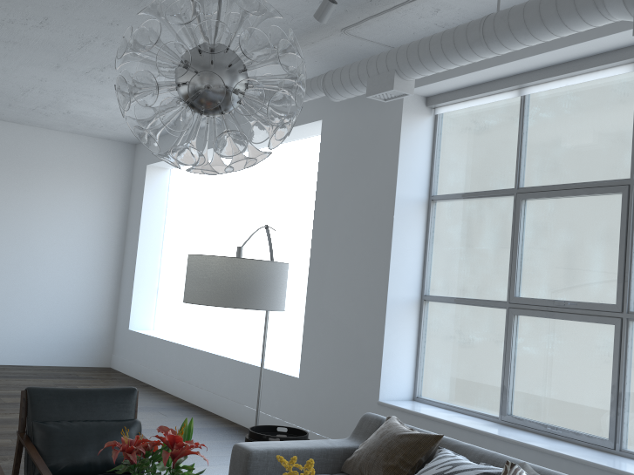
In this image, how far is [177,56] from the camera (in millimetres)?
2024

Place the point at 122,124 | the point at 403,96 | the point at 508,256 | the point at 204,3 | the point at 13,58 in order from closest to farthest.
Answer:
1. the point at 204,3
2. the point at 403,96
3. the point at 13,58
4. the point at 122,124
5. the point at 508,256

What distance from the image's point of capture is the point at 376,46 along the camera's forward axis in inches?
228

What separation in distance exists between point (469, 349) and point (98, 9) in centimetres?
1079

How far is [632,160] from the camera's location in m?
4.47

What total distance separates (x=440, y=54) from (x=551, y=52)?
75 centimetres

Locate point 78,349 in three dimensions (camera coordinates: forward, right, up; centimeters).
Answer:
(1082, -333, -155)

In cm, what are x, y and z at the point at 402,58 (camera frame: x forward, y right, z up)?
(475, 53, 110)

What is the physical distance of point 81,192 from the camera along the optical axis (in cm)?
1087

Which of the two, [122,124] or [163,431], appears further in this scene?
[122,124]

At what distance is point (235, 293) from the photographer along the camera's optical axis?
121 inches

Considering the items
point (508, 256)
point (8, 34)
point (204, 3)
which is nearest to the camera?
point (204, 3)

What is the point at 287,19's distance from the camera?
539 centimetres

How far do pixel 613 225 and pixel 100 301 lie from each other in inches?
456

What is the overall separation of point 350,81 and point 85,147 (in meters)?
6.64

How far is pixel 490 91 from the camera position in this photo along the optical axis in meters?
5.40

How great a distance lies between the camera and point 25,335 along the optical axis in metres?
10.5

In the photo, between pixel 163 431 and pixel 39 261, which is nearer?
pixel 163 431

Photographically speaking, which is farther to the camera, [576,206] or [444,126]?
[576,206]

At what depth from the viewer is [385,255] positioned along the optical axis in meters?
5.85

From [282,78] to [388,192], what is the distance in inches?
145

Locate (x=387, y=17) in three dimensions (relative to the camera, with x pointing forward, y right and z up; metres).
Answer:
(5.17, 0.48, 1.48)

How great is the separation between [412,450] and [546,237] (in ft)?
43.0
